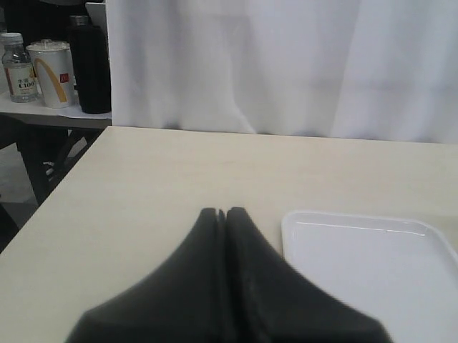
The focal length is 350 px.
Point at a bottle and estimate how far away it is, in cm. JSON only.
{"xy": [18, 68], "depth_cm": 81.4}
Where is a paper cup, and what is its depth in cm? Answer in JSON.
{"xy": [54, 71], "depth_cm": 77.4}
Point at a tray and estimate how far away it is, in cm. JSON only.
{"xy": [372, 265], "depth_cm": 39.2}
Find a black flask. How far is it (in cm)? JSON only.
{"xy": [94, 68], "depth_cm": 74.8}
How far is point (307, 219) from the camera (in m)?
0.458
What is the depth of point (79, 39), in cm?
71.8
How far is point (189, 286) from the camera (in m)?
0.069
